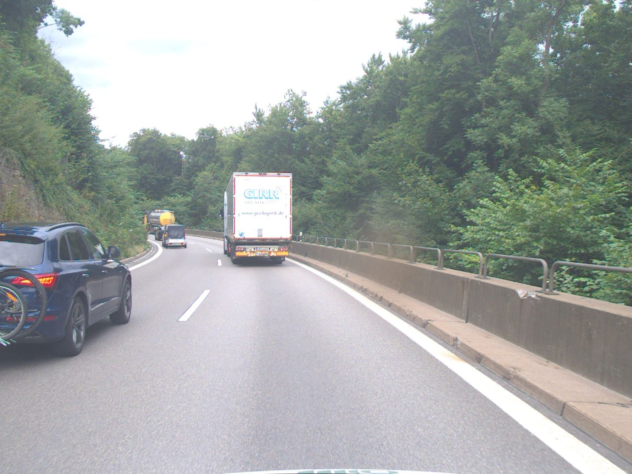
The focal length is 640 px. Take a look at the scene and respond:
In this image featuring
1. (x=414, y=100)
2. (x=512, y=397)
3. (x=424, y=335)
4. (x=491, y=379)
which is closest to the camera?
(x=512, y=397)

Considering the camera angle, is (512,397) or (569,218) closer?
(512,397)

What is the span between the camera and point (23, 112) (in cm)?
2047

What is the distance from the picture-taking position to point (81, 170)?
27057 mm

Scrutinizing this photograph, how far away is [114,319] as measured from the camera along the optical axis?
9771mm

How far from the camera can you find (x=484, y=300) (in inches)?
388

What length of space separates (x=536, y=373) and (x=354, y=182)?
5551cm

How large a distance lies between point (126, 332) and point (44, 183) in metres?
14.4

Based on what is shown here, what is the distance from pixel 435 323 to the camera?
1011cm

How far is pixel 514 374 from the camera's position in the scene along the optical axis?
21.8 ft

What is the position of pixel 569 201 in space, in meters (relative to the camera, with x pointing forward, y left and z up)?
(20.05, -7.96, 1.06)

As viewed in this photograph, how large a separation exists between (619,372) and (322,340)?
420 centimetres

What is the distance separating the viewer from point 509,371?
270 inches

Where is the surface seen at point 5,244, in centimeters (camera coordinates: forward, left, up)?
(637, 311, -7)

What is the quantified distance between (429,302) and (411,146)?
2940 centimetres

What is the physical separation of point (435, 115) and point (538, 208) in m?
16.7

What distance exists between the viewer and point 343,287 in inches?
688

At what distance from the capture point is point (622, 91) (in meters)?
30.6

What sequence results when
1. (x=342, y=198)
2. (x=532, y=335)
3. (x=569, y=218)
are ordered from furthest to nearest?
(x=342, y=198), (x=569, y=218), (x=532, y=335)

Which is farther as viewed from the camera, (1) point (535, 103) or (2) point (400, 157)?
(2) point (400, 157)

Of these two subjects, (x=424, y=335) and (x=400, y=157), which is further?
(x=400, y=157)

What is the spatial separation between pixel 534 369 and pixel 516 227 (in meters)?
14.6

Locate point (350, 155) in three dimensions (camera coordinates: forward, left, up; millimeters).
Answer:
(60479, -3287, 7363)
